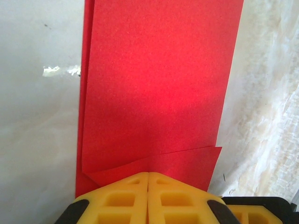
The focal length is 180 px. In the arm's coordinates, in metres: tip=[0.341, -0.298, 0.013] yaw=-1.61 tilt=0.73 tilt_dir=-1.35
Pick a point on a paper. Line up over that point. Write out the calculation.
Paper: pixel (159, 84)
Spot straight below the gripper: (146, 179)
Offset right in the image: about 0.007 m
Offset up in the image: about 0.048 m
Image right, in the arm's axes = (cos(yaw), sin(yaw)) = (cos(-1.61), sin(-1.61)) = (-0.039, -0.999)
Image up, in the arm's axes = (-sin(yaw), cos(yaw)) = (0.999, -0.039)
Move = offset right * image right + offset up * image up = 0.007 * (-0.039, -0.999) + 0.048 * (0.999, -0.039) = (0.048, -0.009) m
New position = tip + move = (0.341, -0.298) + (0.048, -0.009) = (0.389, -0.307) m
Distance to move = sqrt(0.048^2 + (-0.009)^2) = 0.049 m
Lined up already (within 0.02 m)? 0.049 >= 0.02, so no
